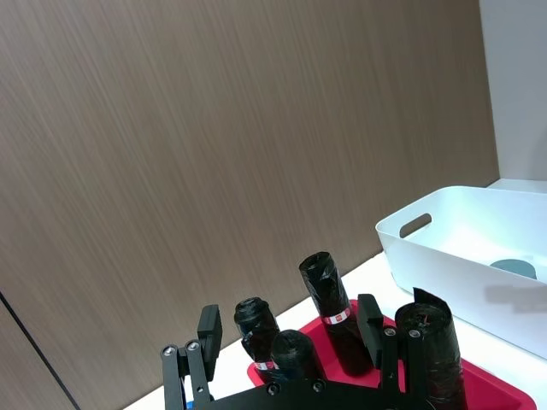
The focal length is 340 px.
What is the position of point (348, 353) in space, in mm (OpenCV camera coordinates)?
(90, 188, 414)

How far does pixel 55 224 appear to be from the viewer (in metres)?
0.444

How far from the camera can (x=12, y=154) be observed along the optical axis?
1.361 feet

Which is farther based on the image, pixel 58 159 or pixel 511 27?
pixel 511 27

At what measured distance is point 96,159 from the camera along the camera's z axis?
0.456 metres

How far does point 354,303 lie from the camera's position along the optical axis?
0.461 metres

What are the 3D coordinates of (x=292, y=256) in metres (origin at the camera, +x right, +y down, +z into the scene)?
(0.032, 0.101, 0.610)

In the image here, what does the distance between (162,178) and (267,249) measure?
0.701 feet

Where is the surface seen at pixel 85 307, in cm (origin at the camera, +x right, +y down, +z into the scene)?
(-26.8, 15.1, 47.1)

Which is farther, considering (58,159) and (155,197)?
(155,197)

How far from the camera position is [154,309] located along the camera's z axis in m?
0.513

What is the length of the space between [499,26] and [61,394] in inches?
39.77

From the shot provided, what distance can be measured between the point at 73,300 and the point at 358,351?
0.388 m

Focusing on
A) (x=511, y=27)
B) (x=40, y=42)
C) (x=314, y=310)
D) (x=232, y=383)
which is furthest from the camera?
(x=511, y=27)

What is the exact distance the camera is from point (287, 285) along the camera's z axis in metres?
0.613

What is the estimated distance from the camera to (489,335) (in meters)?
0.434

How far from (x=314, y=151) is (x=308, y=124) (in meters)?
0.049

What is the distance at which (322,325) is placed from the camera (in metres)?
0.427

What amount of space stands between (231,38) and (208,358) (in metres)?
0.482

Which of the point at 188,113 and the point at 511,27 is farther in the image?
the point at 511,27

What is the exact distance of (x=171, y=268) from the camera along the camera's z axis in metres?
0.518

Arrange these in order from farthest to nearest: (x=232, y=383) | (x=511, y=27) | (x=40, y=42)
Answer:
(x=511, y=27)
(x=232, y=383)
(x=40, y=42)

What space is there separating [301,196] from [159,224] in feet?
0.803
